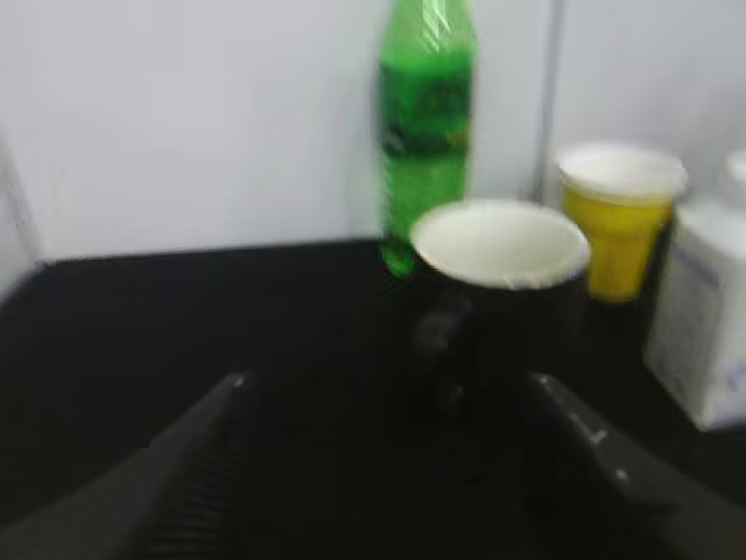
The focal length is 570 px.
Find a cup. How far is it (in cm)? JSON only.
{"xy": [612, 191], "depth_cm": 32.7}
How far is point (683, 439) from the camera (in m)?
0.254
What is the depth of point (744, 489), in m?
0.228
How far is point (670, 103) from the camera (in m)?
0.415
